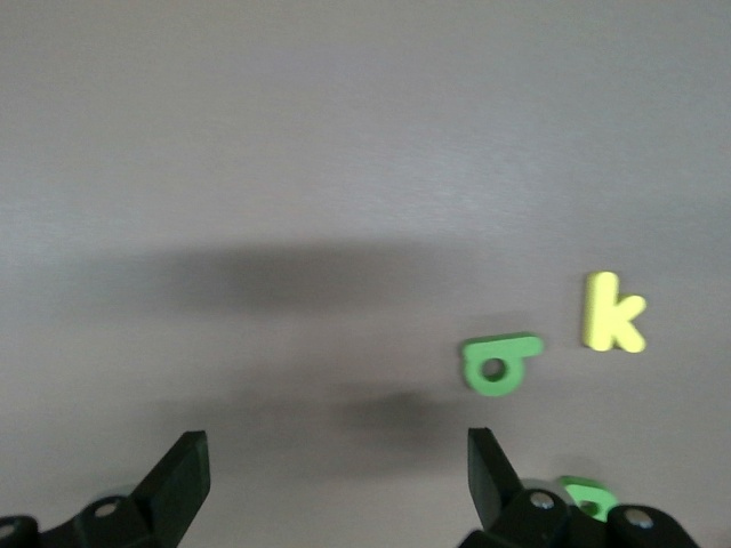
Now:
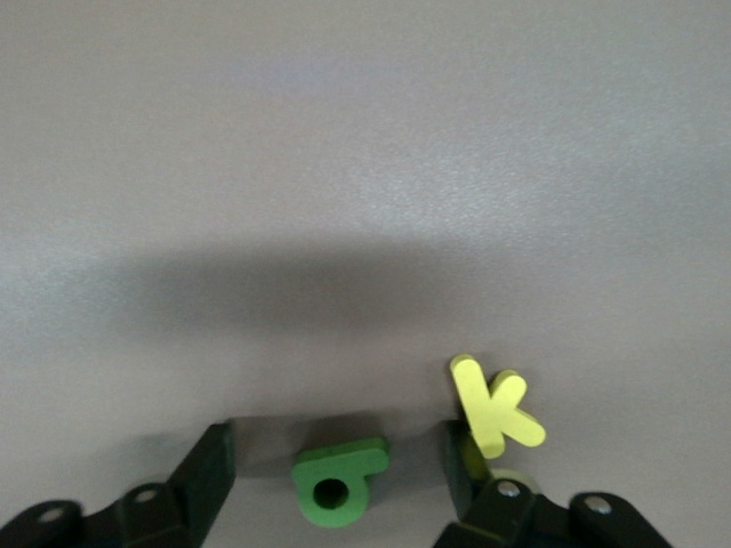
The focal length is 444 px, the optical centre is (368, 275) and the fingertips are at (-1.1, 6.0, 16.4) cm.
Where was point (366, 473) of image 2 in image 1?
[523, 355]
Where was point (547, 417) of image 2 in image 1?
[652, 333]
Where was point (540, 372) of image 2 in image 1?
[653, 296]
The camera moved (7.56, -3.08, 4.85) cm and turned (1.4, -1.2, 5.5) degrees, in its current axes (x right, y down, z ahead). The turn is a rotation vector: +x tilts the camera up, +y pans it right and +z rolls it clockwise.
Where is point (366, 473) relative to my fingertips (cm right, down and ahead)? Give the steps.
In image 1: (523, 355)
Lens distortion: small
Corrected for the turn = (523, 355) rotated by (-1.4, 1.2, -5.5) degrees = (542, 351)
Shift in x = 542 − 366 = 176 px
Pixels from centre = 542 − 368 = 174 px
Depth = (focal length × move right − pixels from centre × move ahead) / shift = (444 × 7.56 − 174 × 4.85) / 176 = (3356.64 − 843.9) / 176 = 2512.74 / 176 = 14.3 cm
Right of the camera = (x − centre x) × depth / focal length = (366 − 368) × 14.3 / 444 = -0.1 cm
Down from the camera = (y − centre y) × depth / focal length = (473 − 275) × 14.3 / 444 = 6.4 cm
From the fingertips = (right, down, depth) − fingertips = (-0.1, 6.4, 14.3) − (-1.1, 6.0, 16.4) = (1.0, 0.4, -2.1) cm
Would closing now pinch that exact spot? yes
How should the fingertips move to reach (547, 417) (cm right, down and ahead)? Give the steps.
In image 1: (652, 333)
Lens distortion: small
Corrected for the turn = (652, 333) rotated by (-1.4, 1.2, -5.5) degrees = (671, 316)
Shift in x = 671 − 547 = 124 px
Pixels from centre = 671 − 368 = 303 px
Depth = (focal length × move right − pixels from centre × move ahead) / shift = (444 × 7.56 − 303 × 4.85) / 124 = (3356.64 − 1469.55) / 124 = 1887.09 / 124 = 15.2 cm
Right of the camera = (x − centre x) × depth / focal length = (547 − 368) × 15.2 / 444 = 6.1 cm
Down from the camera = (y − centre y) × depth / focal length = (417 − 275) × 15.2 / 444 = 4.9 cm
From the fingertips = (right, down, depth) − fingertips = (6.1, 4.9, 15.2) − (-1.1, 6.0, 16.4) = (7.2, -1.1, -1.2) cm
Would closing now pinch that exact spot? no
